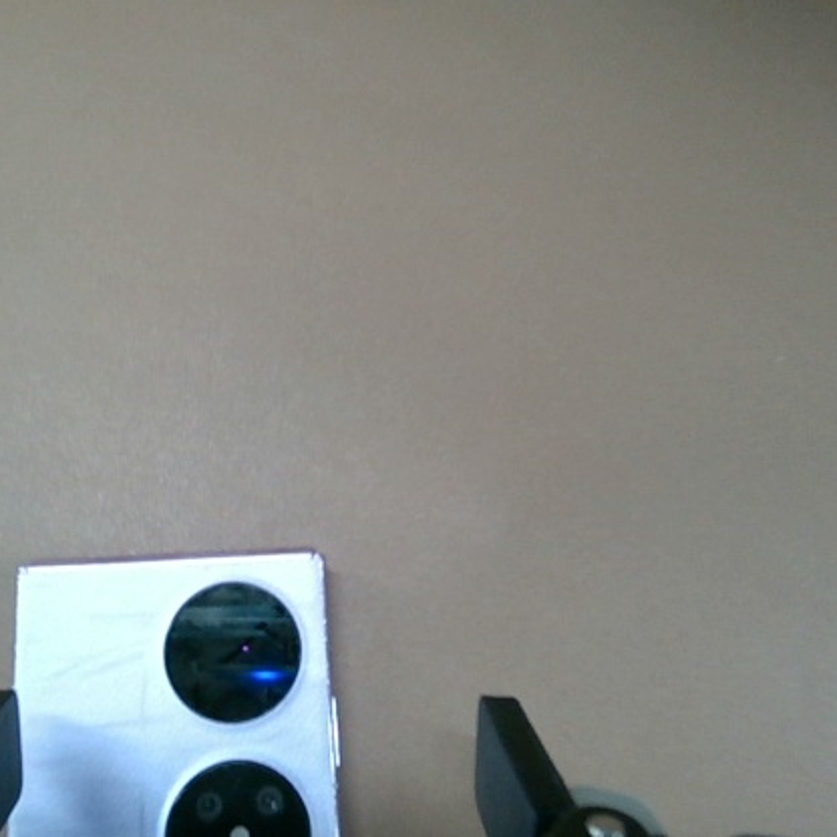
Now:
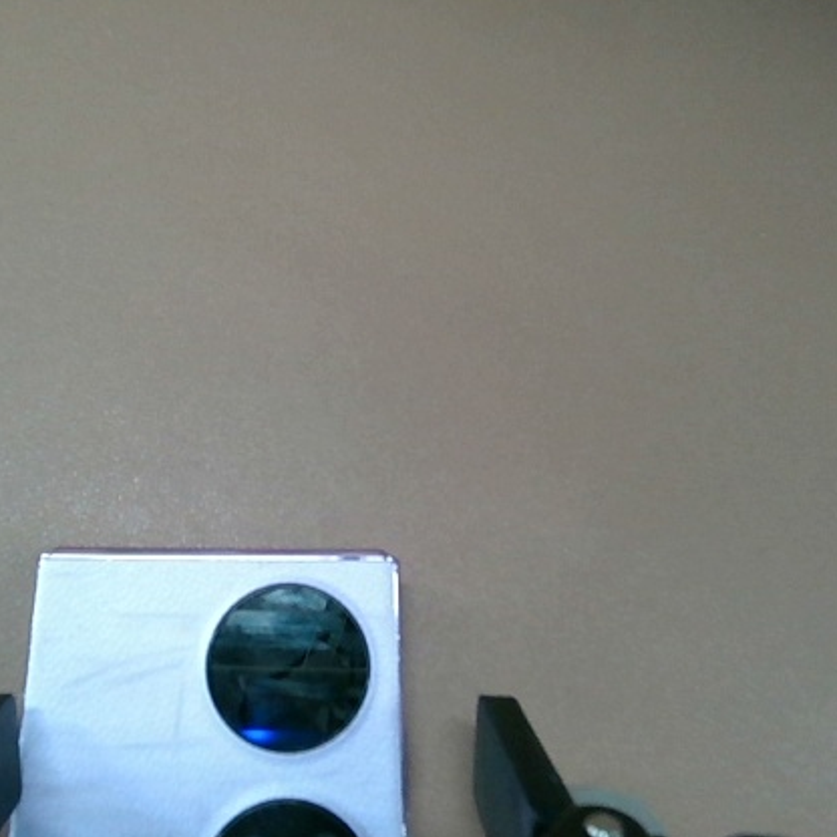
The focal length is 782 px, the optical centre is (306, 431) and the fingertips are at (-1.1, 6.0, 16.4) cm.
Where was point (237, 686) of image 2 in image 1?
[190, 670]
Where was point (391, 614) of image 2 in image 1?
[318, 603]
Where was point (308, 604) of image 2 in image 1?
[247, 599]
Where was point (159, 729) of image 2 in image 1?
[128, 709]
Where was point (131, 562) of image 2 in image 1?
[99, 571]
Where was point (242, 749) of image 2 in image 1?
[197, 722]
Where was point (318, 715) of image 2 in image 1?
[259, 690]
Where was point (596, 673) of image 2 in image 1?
[501, 639]
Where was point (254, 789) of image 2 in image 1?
[208, 754]
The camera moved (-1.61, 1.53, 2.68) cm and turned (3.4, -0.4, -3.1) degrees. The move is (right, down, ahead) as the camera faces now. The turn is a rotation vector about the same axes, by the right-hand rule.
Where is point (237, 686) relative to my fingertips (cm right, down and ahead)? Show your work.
Same point in image 1: (190, 670)
Lens distortion: small
Corrected for the turn = (190, 670) rotated by (-3.4, 0.4, 3.1) degrees = (179, 715)
Disparity in x = 179 − 237 = -58 px
Pixels from centre = 179 − 306 = -127 px
Depth = (focal length × move right − pixels from centre × move ahead) ÷ disparity = (782 × (-1.61) − (-127) × 2.68) ÷ (-58) = (-1259.02 − (-340.36)) ÷ (-58) = -918.66 ÷ (-58) = 15.8 cm
Right of the camera = (x − centre x) × depth ÷ focal length = (237 − 306) × 15.8 ÷ 782 = -1.4 cm
Down from the camera = (y − centre y) × depth ÷ focal length = (686 − 431) × 15.8 ÷ 782 = 5.2 cm
Offset = (right, down, depth) − fingertips = (-1.4, 5.2, 15.8) − (-1.1, 6.0, 16.4) = (-0.3, -0.8, -0.6) cm
Between the fingers? yes
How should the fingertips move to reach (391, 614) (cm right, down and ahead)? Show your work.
Same point in image 1: (318, 603)
Lens distortion: small
Corrected for the turn = (318, 603) rotated by (-3.4, 0.4, 3.1) degrees = (313, 653)
Disparity in x = 313 − 391 = -78 px
Pixels from centre = 313 − 306 = 7 px
Depth = (focal length × move right − pixels from centre × move ahead) ÷ disparity = (782 × (-1.61) − 7 × 2.68) ÷ (-78) = (-1259.02 − 18.76) ÷ (-78) = -1277.78 ÷ (-78) = 16.4 cm
Right of the camera = (x − centre x) × depth ÷ focal length = (391 − 306) × 16.4 ÷ 782 = 1.8 cm
Down from the camera = (y − centre y) × depth ÷ focal length = (614 − 431) × 16.4 ÷ 782 = 3.8 cm
Offset = (right, down, depth) − fingertips = (1.8, 3.8, 16.4) − (-1.1, 6.0, 16.4) = (2.9, -2.2, 0.0) cm
Between the fingers? no
